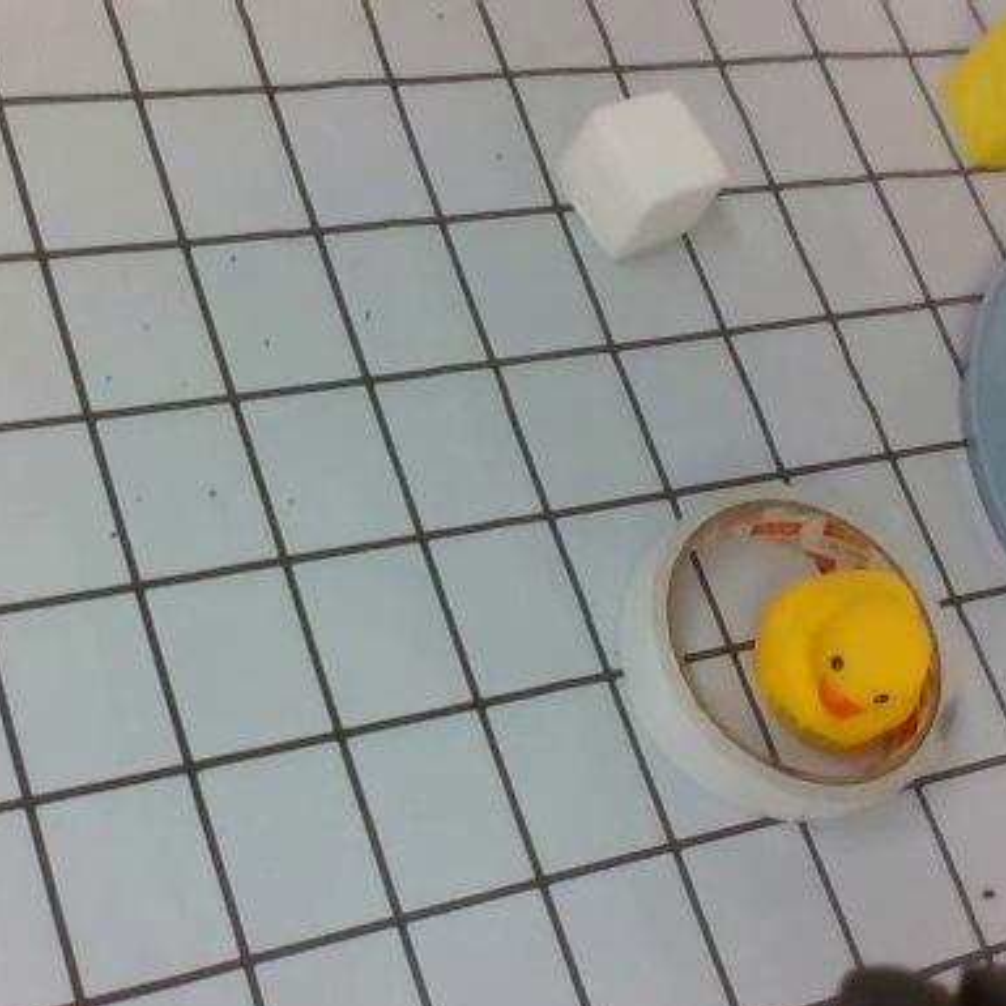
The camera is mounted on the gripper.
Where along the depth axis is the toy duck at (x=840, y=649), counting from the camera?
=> About 0.382 meters.
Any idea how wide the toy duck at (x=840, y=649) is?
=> 0.040 meters wide.
